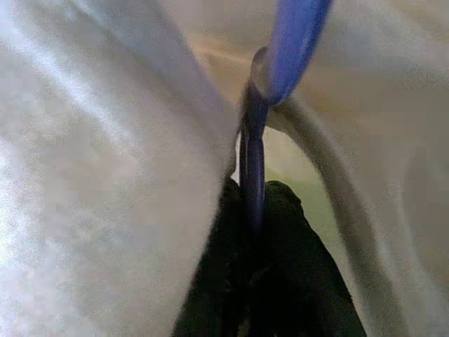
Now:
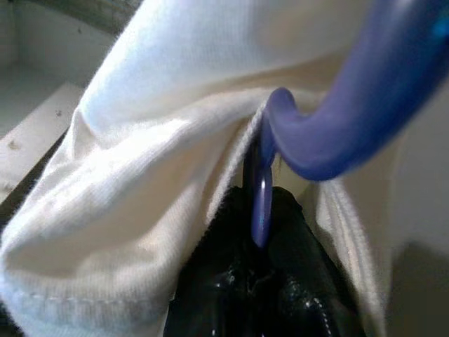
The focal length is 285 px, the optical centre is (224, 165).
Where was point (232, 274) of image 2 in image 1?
moved
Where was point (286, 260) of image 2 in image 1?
moved
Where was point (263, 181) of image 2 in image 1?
moved
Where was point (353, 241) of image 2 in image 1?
moved
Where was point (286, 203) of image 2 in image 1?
on the gripper
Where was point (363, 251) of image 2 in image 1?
moved
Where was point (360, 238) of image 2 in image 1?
moved
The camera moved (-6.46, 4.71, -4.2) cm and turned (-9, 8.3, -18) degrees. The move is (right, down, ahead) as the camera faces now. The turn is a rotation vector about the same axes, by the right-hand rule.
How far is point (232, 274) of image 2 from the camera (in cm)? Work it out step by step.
In image 1: it moved, so can't triangulate
Depth by eye ~ 5.5 cm
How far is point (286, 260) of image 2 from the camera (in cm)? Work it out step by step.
In image 1: it moved, so can't triangulate
Depth by eye ~ 6.0 cm
